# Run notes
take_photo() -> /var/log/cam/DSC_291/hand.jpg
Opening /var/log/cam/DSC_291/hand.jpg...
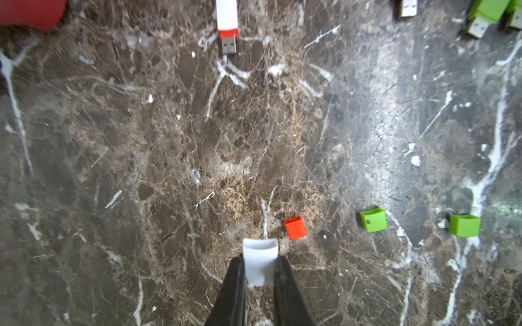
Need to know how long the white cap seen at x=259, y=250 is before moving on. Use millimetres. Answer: approximately 23 millimetres
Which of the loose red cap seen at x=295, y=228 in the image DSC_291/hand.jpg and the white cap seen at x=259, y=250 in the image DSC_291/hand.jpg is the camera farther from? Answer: the loose red cap
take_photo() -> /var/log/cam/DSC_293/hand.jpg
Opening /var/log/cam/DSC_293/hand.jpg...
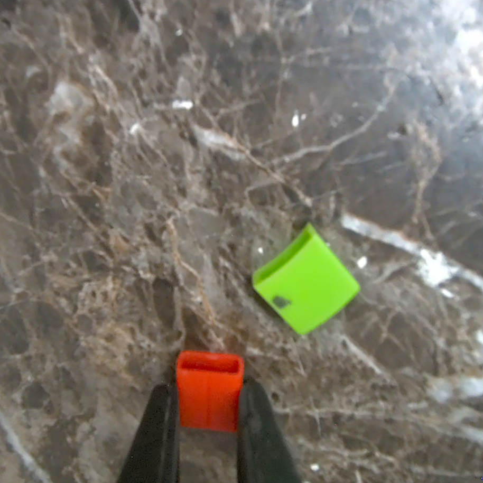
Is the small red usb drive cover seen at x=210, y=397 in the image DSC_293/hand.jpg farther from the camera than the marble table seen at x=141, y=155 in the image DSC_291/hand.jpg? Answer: no
